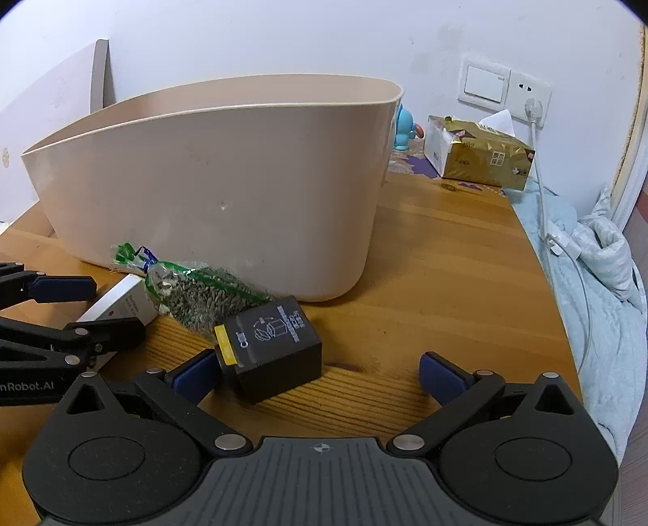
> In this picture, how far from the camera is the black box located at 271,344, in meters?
0.127
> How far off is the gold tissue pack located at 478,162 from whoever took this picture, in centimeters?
32.1
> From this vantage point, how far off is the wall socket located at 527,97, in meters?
0.360
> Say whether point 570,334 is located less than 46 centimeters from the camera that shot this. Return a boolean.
True
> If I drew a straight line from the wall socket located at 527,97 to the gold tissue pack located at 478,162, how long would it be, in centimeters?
24.0
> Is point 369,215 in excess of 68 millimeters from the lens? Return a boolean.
True
